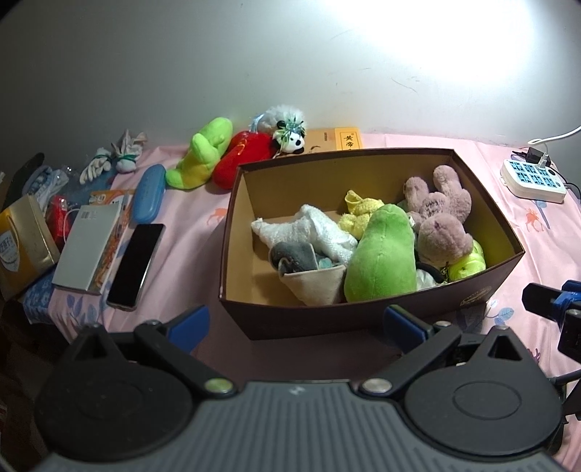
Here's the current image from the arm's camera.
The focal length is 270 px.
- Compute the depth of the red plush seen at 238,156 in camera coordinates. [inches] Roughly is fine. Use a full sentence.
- The range from the camera to the red plush seen at 238,156 is 20 in.
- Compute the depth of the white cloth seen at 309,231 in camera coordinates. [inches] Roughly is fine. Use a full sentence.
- The range from the camera to the white cloth seen at 309,231 is 14 in.
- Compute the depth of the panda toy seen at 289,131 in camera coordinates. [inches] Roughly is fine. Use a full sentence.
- The range from the camera to the panda toy seen at 289,131 is 21 in.
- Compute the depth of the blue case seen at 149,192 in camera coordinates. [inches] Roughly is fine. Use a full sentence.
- The range from the camera to the blue case seen at 149,192 is 19 in.
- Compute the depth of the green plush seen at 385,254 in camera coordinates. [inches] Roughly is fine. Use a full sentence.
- The range from the camera to the green plush seen at 385,254 is 11 in.
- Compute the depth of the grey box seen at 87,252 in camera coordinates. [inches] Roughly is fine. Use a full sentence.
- The range from the camera to the grey box seen at 87,252 is 18 in.
